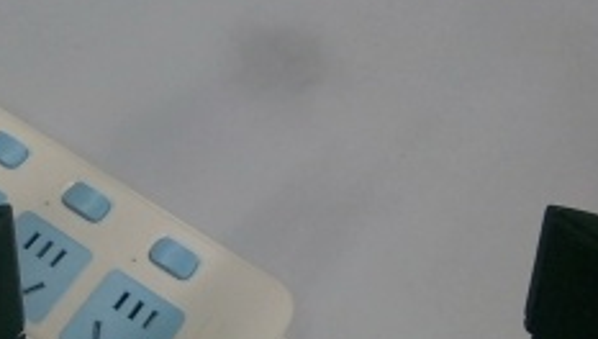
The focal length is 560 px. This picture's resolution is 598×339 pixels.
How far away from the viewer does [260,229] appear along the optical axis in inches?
10.16

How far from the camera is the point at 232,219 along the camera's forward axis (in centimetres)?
25.7

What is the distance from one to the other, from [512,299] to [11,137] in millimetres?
236

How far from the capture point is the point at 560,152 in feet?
1.077

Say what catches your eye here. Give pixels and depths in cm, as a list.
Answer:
- strip (75, 268): 19.8 cm

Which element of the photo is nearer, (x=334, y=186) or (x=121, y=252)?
(x=121, y=252)

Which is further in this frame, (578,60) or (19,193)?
(578,60)

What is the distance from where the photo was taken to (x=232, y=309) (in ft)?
0.677

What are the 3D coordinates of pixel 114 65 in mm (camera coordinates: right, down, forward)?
(-98, -55, 287)

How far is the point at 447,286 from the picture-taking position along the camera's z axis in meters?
0.267

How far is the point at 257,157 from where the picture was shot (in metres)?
0.278

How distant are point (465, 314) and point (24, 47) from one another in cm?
25.6

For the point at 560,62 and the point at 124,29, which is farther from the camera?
the point at 560,62

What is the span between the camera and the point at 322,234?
26.5cm

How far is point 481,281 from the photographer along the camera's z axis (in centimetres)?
27.3

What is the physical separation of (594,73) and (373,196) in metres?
0.182

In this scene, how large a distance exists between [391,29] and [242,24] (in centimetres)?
9.1

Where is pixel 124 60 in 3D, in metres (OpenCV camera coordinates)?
(-0.093, -0.058, 0.290)
